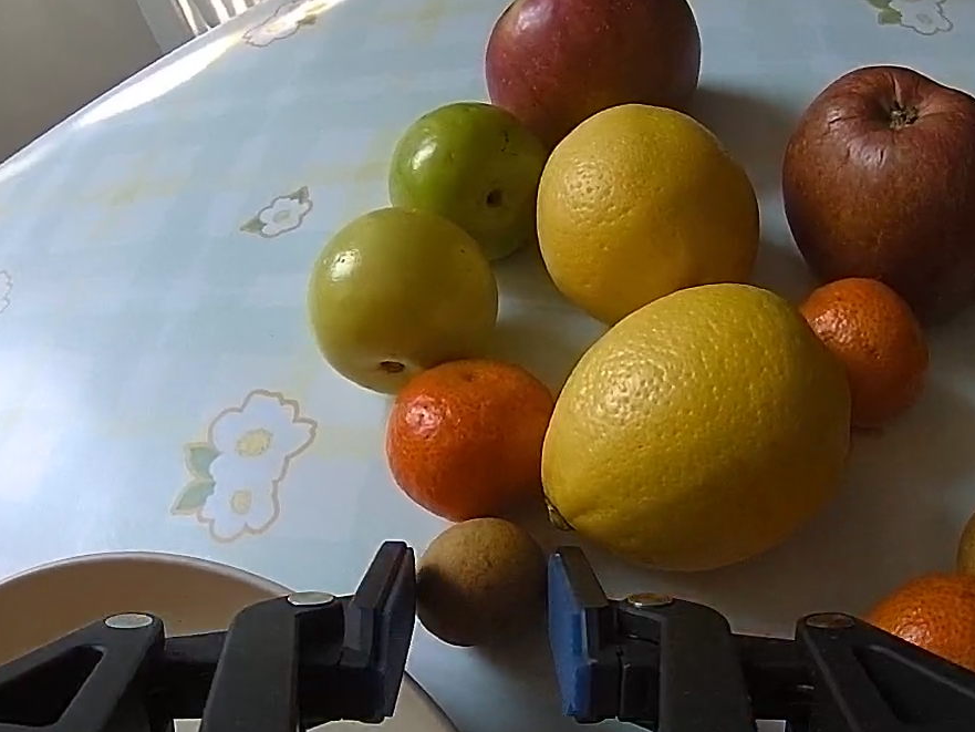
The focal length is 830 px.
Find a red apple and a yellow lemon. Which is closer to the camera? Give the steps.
Red apple: at (900, 185), depth ≈ 17.2 cm
Yellow lemon: at (697, 435), depth ≈ 14.5 cm
Depths: 14.5 < 17.2
Answer: yellow lemon
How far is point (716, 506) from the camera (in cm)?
14.8
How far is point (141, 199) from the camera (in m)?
0.30
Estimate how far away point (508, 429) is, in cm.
17.6
